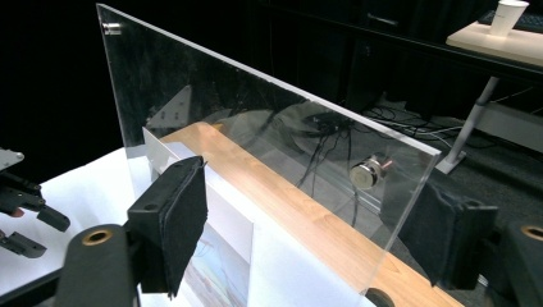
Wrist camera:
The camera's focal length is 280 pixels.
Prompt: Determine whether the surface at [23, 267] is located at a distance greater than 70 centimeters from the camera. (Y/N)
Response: N.

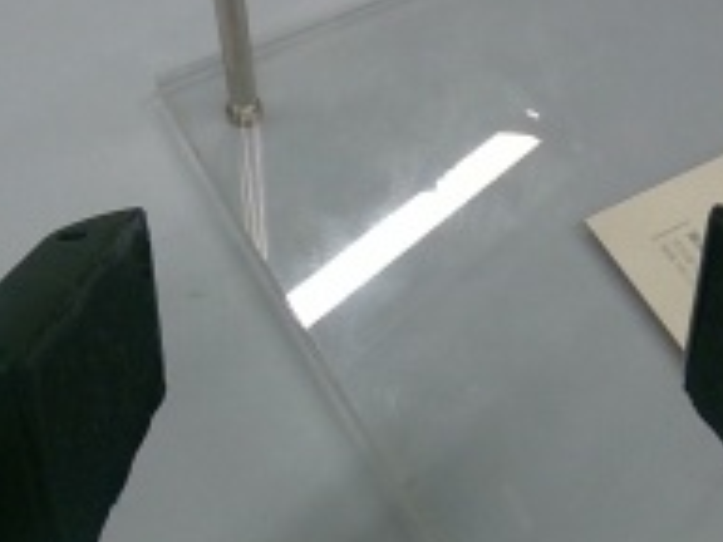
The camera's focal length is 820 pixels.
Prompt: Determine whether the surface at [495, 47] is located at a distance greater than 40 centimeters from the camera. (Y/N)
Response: N.

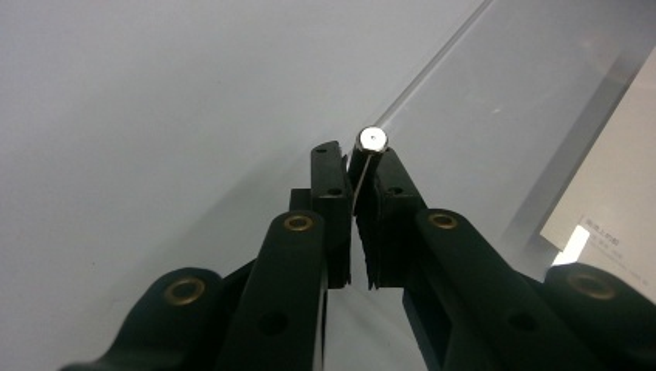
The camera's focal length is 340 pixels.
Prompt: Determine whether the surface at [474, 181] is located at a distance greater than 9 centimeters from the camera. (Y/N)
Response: Y.

